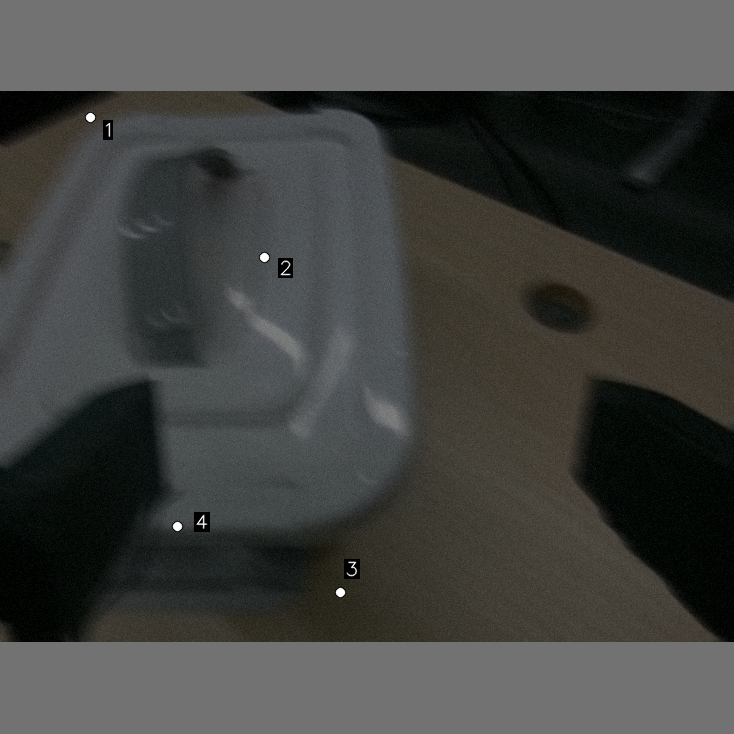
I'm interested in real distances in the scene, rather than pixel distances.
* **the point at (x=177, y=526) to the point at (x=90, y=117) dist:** 0.560 m.
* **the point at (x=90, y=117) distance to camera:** 0.526 m.
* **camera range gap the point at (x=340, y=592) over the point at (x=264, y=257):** 0.046 m.
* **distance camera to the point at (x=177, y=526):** 0.144 m.
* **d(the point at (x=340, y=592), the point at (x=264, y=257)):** 0.174 m.
